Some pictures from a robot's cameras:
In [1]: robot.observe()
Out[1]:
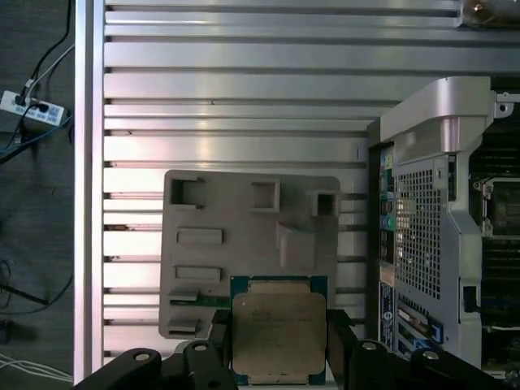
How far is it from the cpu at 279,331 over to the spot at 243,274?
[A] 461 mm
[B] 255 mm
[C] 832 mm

[B]

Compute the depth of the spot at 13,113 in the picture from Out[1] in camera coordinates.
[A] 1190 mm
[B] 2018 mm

[A]

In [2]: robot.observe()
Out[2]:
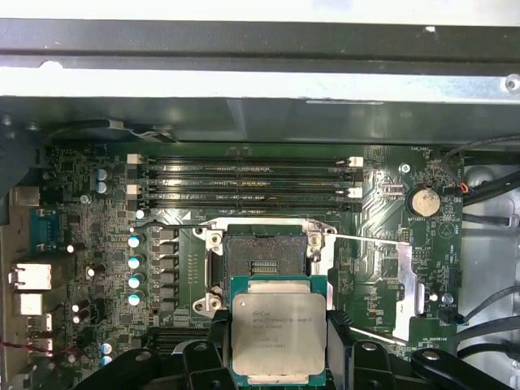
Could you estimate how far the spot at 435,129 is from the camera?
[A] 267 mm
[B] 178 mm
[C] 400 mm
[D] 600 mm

[B]

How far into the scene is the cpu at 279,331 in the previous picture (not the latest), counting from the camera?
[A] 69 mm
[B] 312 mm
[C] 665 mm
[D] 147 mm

[D]

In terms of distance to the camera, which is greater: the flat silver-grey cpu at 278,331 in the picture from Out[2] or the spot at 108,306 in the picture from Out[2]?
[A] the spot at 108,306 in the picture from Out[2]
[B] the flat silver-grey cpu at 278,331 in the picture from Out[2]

[A]

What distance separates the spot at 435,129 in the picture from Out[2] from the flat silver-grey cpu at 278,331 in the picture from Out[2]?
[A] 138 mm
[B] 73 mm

[A]

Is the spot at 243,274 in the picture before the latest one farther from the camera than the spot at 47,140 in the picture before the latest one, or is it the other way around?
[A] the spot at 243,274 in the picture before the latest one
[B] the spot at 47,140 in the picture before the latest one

[B]

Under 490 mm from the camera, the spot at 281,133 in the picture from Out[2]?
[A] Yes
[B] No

[A]

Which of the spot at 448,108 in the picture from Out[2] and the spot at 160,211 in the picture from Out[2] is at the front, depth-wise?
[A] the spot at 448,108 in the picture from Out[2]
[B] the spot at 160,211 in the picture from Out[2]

[A]

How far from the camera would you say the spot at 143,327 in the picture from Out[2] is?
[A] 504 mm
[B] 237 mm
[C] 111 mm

[B]

